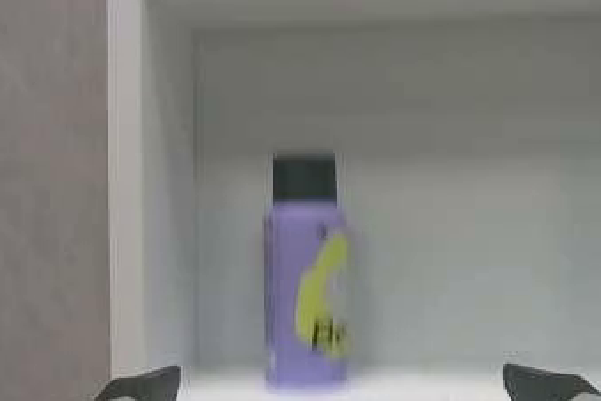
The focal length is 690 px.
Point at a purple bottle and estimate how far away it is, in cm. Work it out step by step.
Location: (307, 231)
Edges: (307, 155), (307, 385)
Size in the image = 385 - 155 = 230 px
Real size ≈ 10.8 cm
Distance from the camera = focal length * real size / size in the image = 690 * 10.8 / 230 = 32.4 cm
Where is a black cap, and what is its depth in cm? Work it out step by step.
Location: (302, 174)
Edges: (273, 178), (335, 178)
Size in the image = 335 - 273 = 62 px
Real size ≈ 2.9 cm
Distance from the camera = focal length * real size / size in the image = 690 * 2.9 / 62 = 32.3 cm
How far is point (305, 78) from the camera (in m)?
0.383
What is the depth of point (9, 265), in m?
0.405
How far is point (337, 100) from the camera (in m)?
0.382
